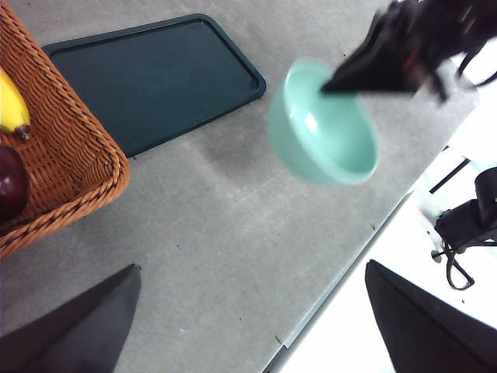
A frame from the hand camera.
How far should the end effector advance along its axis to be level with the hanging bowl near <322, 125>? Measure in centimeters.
Around 30.1 cm to go.
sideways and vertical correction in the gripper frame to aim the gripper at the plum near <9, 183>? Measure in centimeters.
Aligning the claw with the plum near <9, 183> in the gripper's own frame takes 19.0 cm to the left and 2.2 cm down.
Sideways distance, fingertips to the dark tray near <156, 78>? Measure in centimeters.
12.7 cm to the left to line up with the dark tray near <156, 78>.
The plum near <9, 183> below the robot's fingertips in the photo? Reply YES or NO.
NO.
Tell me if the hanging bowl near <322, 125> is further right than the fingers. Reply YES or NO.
YES
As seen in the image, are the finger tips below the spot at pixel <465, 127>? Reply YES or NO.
YES.
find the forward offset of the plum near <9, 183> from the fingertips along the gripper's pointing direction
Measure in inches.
That'd be 6.0 in.
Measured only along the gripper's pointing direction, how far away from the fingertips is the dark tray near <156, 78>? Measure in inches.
Looks like 14.6 in.
